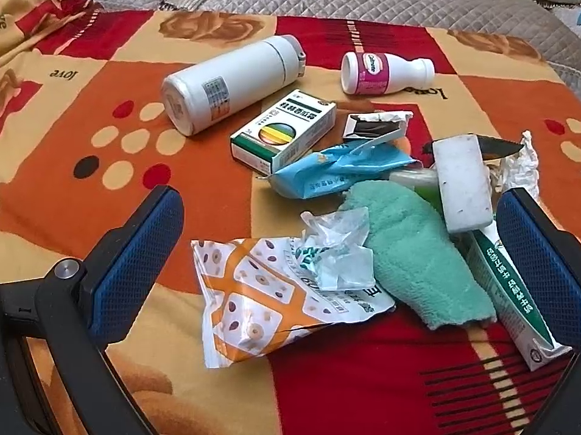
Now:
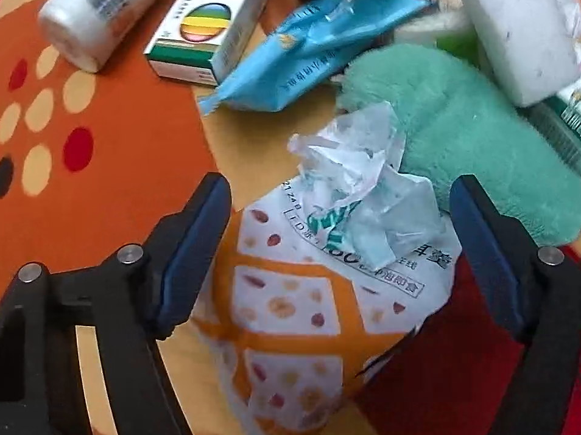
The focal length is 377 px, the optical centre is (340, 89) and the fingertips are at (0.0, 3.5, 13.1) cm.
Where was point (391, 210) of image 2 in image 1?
[342, 260]
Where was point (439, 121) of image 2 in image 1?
[393, 228]
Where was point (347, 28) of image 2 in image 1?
[361, 163]
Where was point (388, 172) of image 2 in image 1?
[351, 243]
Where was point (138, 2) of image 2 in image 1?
[235, 103]
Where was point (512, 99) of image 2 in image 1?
[446, 228]
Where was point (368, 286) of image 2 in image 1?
[315, 298]
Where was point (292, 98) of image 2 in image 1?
[314, 194]
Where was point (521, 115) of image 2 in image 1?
[450, 240]
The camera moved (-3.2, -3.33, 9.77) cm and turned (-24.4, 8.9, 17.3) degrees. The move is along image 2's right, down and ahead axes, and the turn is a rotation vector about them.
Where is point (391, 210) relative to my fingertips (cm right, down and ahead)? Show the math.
Same point in image 1: (342, 260)
Lens distortion: too large to triangulate
Depth ~ 12.1 cm
Right of the camera ~ 1.7 cm
Down from the camera ~ 4.1 cm
Offset = (right, down, depth) - fingertips = (1.7, 4.1, 12.1) - (0.0, 3.5, 13.1) = (1.7, 0.6, -1.0) cm
Would closing now pinch that exact spot? yes
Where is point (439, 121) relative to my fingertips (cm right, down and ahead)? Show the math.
Same point in image 1: (393, 228)
Lens distortion: small
Without the rotation = (393, 228) rotated by (24.4, -8.9, -17.3) degrees = (346, 51)
Disparity in x = 346 - 439 = -93 px
Pixels from centre = 346 - 340 = 6 px
Depth = (focal length * move right - pixels from centre * move ahead) / disparity = (377 * (-3.2) - 6 * 9.77) / (-93) = (-1206.4 - 58.62) / (-93) = -1265.02 / (-93) = 13.6 cm
Right of the camera = (x - centre x) * depth / focal length = (439 - 340) * 13.6 / 377 = 3.6 cm
Down from the camera = (y - centre y) * depth / focal length = (121 - 89) * 13.6 / 377 = 1.2 cm
Offset = (right, down, depth) - fingertips = (3.6, 1.2, 13.6) - (0.0, 3.5, 13.1) = (3.6, -2.3, 0.5) cm
Would closing now pinch that exact spot? no
